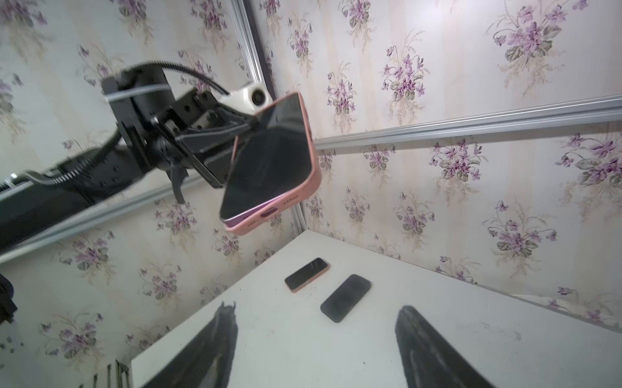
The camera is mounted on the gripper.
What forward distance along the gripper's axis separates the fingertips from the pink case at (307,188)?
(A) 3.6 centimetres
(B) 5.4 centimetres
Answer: B
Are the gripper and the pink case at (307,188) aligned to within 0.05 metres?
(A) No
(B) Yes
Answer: B
